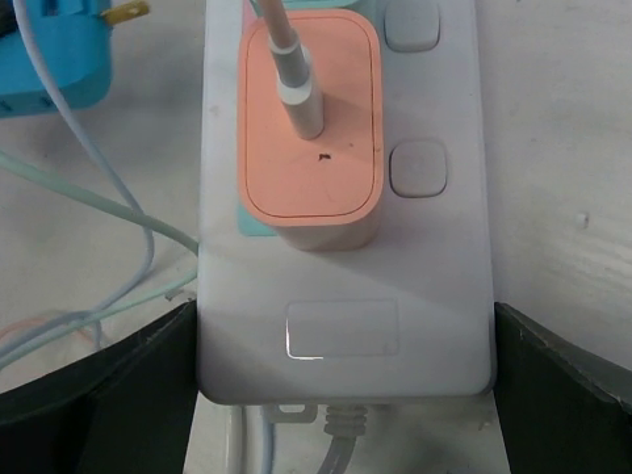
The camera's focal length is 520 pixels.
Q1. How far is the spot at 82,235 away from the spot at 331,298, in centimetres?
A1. 17.6 centimetres

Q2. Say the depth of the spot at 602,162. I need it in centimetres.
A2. 14.4 centimetres

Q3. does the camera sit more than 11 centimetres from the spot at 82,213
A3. yes

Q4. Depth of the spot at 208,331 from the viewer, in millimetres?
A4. 137 millimetres

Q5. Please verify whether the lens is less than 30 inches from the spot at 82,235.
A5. yes

